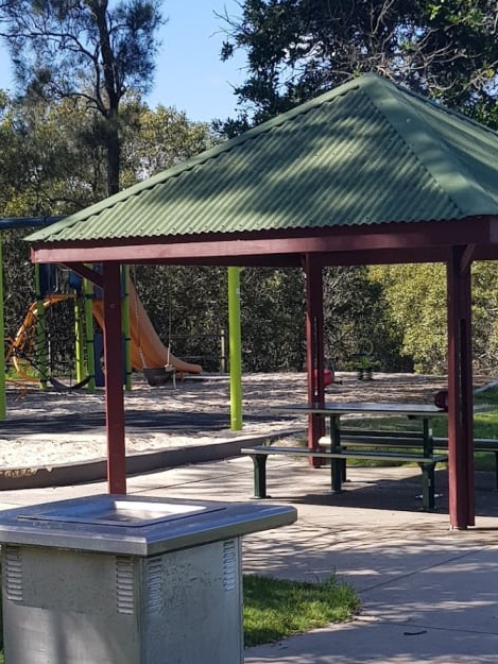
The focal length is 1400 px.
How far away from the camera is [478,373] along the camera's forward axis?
29.5m

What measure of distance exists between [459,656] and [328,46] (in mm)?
19259

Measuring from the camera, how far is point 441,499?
12.2 meters

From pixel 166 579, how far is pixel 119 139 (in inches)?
1038

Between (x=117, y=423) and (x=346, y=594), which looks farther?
(x=117, y=423)

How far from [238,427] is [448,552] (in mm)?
8203

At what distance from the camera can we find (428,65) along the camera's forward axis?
23.8 meters

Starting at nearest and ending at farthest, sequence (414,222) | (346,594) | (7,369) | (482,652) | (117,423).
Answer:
(482,652)
(346,594)
(414,222)
(117,423)
(7,369)

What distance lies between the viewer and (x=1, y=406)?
1969 cm

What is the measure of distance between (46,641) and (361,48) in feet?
67.6

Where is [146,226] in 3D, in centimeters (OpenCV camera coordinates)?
(-83, -85, 1142)

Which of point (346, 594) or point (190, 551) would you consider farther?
point (346, 594)

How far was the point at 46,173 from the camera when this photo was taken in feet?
110

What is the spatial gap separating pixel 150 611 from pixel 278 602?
306cm

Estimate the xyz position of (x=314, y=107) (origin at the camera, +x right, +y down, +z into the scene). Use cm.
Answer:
(59, -201, 1276)

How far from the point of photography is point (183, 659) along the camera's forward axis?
4951mm

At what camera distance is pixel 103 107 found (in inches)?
1205

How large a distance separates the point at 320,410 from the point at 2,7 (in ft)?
24.7

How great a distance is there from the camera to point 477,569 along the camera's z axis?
890 cm

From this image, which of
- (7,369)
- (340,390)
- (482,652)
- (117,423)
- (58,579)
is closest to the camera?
(58,579)

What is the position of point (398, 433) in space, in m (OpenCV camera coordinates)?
(1.41, 0.96, 13.15)

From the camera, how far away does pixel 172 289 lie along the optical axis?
3432cm

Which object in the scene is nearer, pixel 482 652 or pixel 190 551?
pixel 190 551
